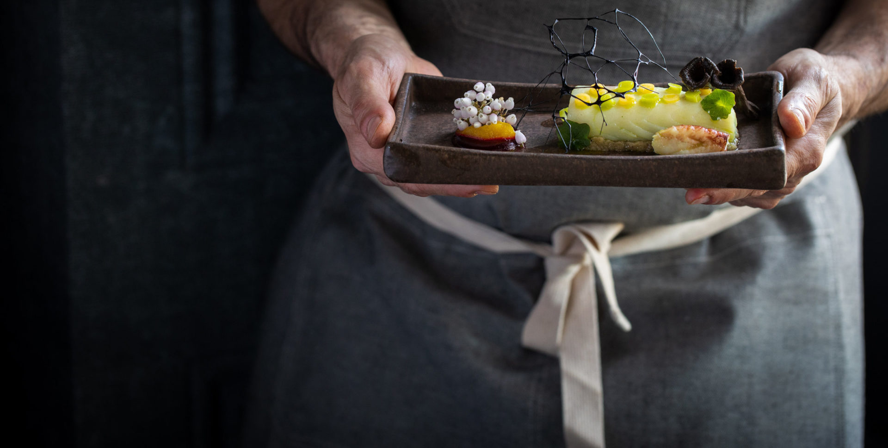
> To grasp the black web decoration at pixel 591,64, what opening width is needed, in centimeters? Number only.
7.4
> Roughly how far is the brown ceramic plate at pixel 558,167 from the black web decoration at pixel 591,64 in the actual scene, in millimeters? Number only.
222
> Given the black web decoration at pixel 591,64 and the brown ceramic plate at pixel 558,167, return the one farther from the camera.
black web decoration
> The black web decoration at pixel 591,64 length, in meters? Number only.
0.125
